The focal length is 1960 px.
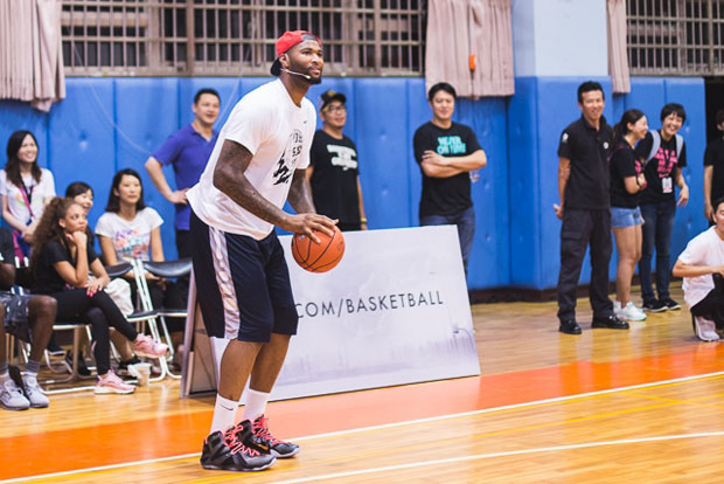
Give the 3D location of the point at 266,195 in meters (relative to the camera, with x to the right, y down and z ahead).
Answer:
(-0.42, -0.20, 8.67)

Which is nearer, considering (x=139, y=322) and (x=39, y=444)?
(x=39, y=444)

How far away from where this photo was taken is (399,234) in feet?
41.1

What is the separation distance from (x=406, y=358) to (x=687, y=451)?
4051mm

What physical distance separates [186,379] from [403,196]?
25.9ft

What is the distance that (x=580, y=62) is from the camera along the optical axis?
816 inches

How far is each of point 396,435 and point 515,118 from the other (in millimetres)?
11350

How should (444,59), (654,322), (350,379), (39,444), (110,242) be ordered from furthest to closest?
(444,59)
(654,322)
(110,242)
(350,379)
(39,444)

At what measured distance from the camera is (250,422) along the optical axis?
878 centimetres

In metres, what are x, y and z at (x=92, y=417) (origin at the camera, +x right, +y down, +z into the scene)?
(-1.50, 0.98, 10.91)

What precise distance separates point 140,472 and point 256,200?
129 centimetres

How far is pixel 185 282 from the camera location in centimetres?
1427

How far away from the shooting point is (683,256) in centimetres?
1460

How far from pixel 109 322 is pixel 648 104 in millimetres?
10558

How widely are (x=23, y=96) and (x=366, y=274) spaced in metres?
4.92

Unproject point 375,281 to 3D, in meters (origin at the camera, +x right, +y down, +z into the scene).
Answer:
(0.08, 0.25, 12.33)

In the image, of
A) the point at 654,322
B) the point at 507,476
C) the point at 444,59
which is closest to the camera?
the point at 507,476

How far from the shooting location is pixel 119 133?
1700 cm

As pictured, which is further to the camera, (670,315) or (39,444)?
(670,315)

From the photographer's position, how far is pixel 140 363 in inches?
531

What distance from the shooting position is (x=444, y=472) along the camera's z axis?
8.14 m

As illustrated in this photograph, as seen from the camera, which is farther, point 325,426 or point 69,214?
point 69,214

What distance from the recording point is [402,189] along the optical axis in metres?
19.5
